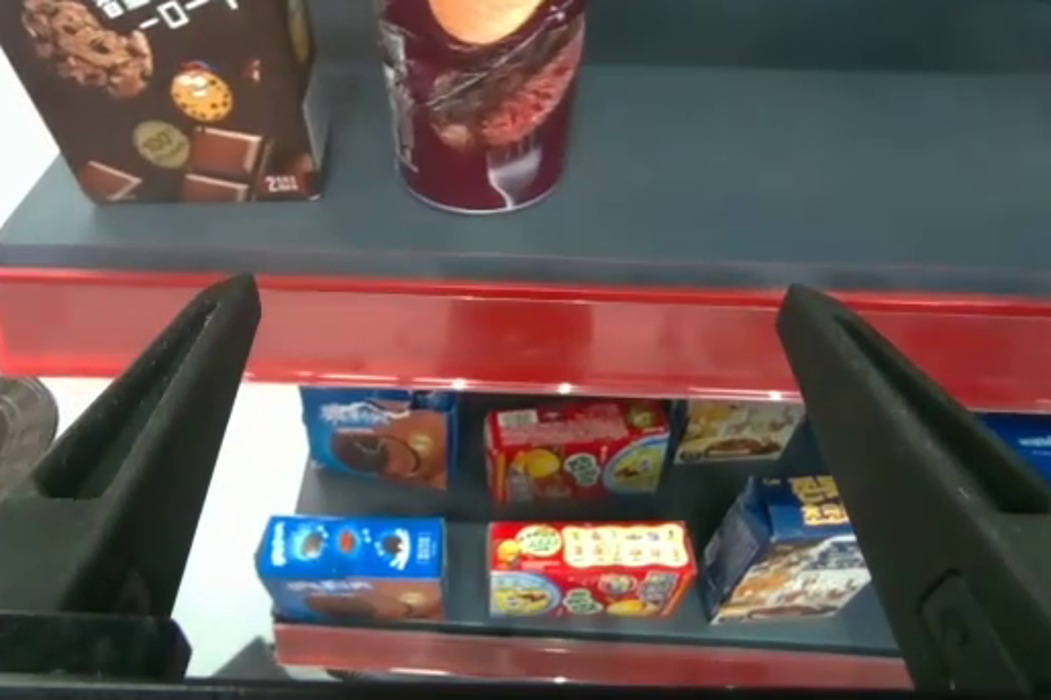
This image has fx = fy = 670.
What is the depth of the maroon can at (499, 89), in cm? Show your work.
True size: about 6.0 cm
Opposite edges: (390, 89), (574, 89)
Size in the image = 574 - 390 = 184 px
Depth = focal length * true size / size in the image = 670 * 6.0 / 184 = 21.8 cm
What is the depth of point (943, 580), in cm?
8.3
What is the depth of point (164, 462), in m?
0.09
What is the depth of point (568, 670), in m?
0.55
